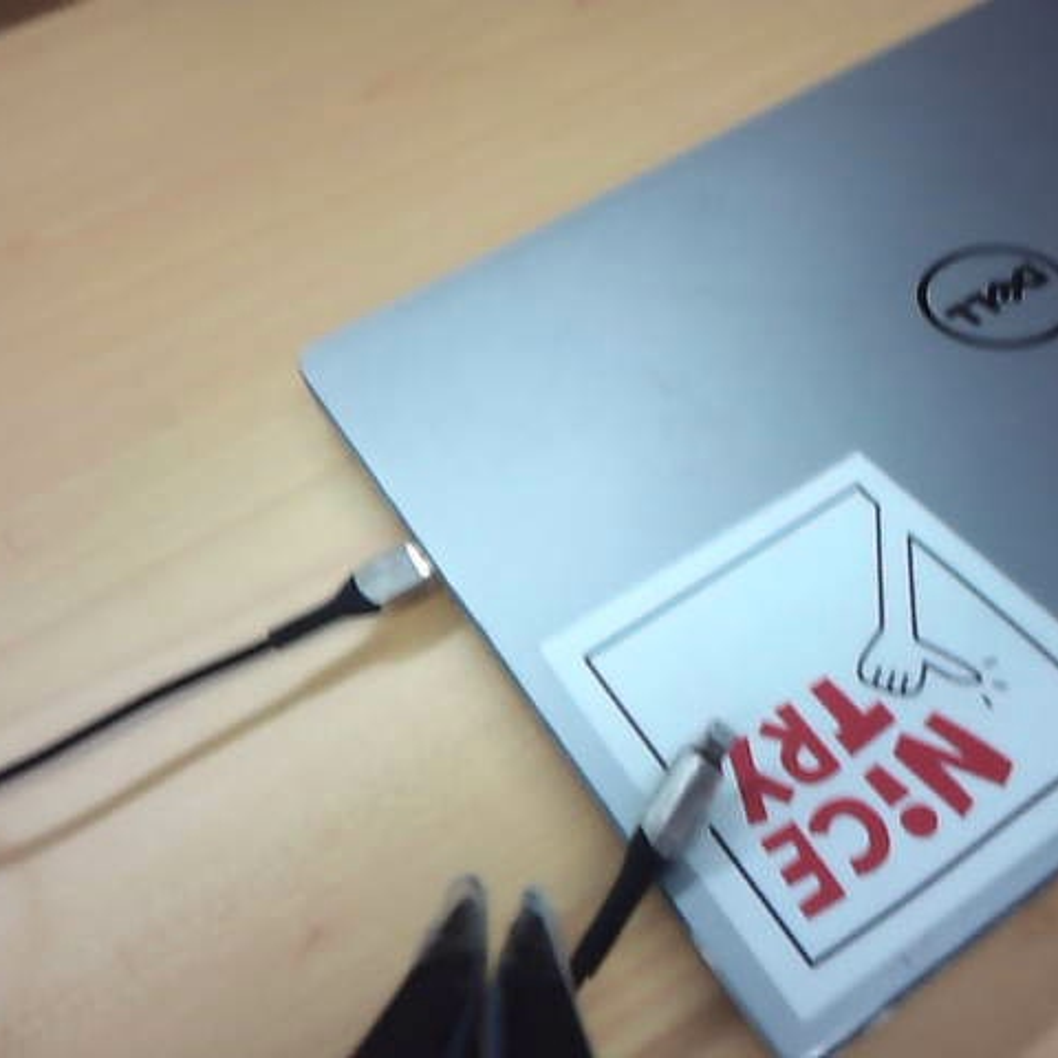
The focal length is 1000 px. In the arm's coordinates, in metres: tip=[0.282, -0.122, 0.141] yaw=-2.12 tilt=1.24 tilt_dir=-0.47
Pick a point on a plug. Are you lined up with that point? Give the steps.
Plug: at (391, 578)
Where the gripper would land if lowered straight down: below the image
Gap right in the image: about -0.061 m
Gap up in the image: about 0.120 m
Image right, in the arm's axes = (cos(yaw), sin(yaw)) = (cos(-2.12), sin(-2.12)) = (-0.522, -0.853)
Image up, in the arm's axes = (-sin(yaw), cos(yaw)) = (0.853, -0.522)
Move = gap right * image right + gap up * image up = -0.061 * (-0.522, -0.853) + 0.120 * (0.853, -0.522) = (0.134, -0.011) m
New position = tip + move = (0.282, -0.122) + (0.134, -0.011) = (0.416, -0.133) m
Length of the move = sqrt(0.134^2 + (-0.011)^2) = 0.134 m
Lined up (within 0.02 m)? 0.134 >= 0.02, so no
